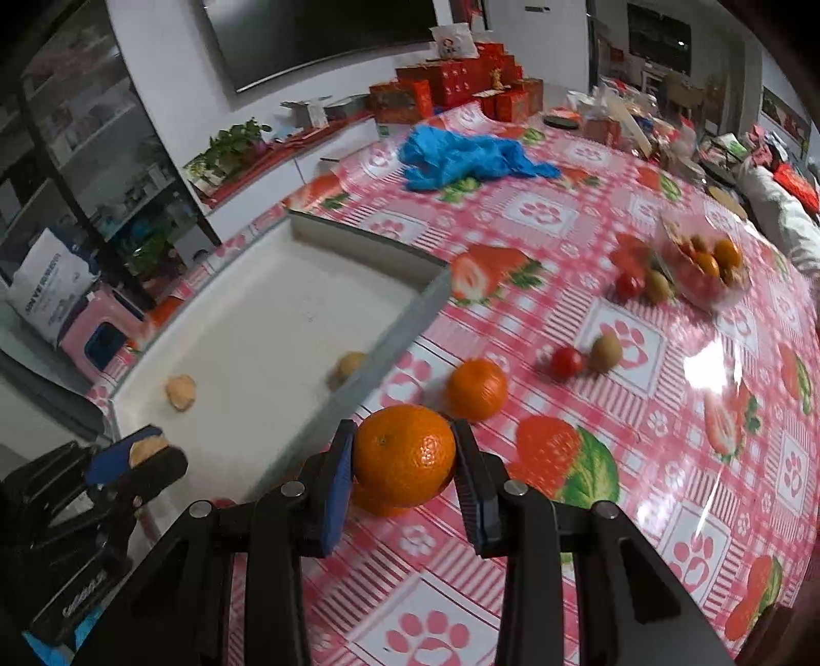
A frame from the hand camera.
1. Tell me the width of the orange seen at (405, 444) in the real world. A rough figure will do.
3 centimeters
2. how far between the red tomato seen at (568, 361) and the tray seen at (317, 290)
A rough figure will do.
21 centimeters
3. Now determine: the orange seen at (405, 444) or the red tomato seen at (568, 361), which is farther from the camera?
The red tomato
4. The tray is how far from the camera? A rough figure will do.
27 centimeters
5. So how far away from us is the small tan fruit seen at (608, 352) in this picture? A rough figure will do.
18 centimeters
